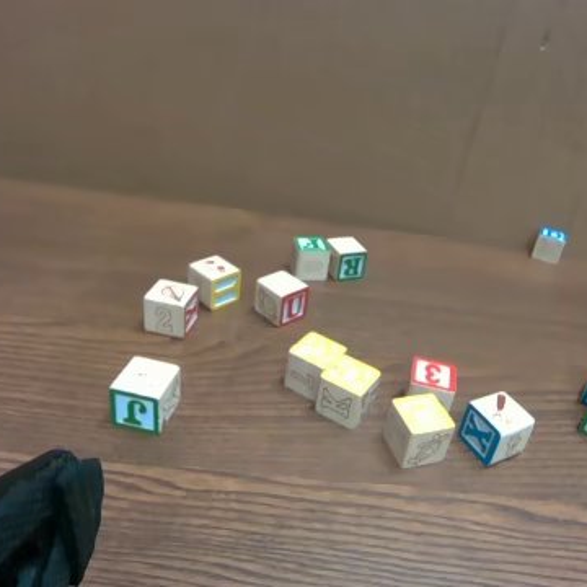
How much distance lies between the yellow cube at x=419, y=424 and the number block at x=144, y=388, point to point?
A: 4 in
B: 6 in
B
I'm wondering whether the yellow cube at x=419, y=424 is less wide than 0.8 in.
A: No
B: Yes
A
